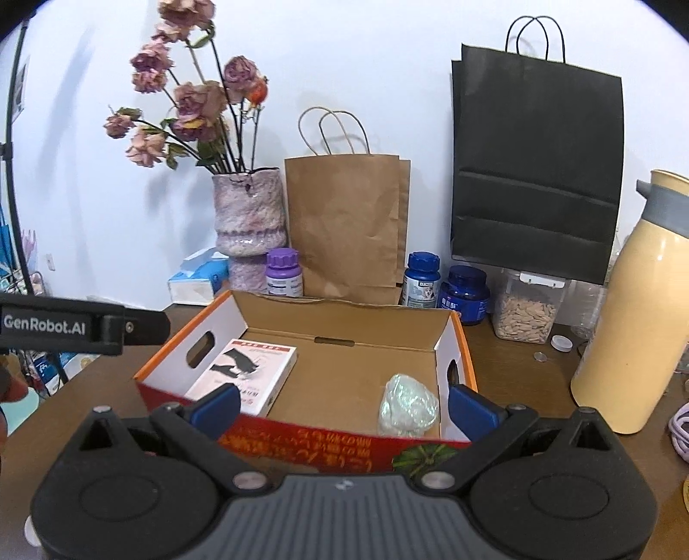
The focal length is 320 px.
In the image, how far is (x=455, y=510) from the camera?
0.05 m

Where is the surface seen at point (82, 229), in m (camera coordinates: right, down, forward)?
(-0.952, -0.295, 0.840)

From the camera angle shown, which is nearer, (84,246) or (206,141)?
(206,141)

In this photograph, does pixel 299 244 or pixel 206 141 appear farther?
pixel 299 244

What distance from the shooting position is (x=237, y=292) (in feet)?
1.52

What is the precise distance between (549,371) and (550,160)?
30.5 centimetres

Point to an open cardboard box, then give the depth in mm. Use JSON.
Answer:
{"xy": [345, 318], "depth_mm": 452}

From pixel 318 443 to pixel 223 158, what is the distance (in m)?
0.47

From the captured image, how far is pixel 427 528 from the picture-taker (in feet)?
0.14

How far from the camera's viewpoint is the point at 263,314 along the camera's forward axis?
0.47 metres

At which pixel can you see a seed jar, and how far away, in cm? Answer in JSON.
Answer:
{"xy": [528, 308], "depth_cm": 44.6}

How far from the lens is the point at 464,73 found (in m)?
0.33

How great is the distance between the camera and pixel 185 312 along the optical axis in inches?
21.66

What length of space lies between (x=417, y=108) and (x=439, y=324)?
1.190 ft

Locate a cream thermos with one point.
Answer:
(633, 318)

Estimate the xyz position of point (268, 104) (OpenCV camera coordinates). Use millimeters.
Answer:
(-149, -400, 516)

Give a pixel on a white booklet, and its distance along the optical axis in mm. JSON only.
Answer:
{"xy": [243, 372], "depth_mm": 362}

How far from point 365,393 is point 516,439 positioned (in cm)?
31.6

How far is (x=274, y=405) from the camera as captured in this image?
1.152 feet

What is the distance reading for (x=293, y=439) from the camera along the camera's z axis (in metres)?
0.25

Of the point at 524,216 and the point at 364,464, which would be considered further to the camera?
the point at 524,216
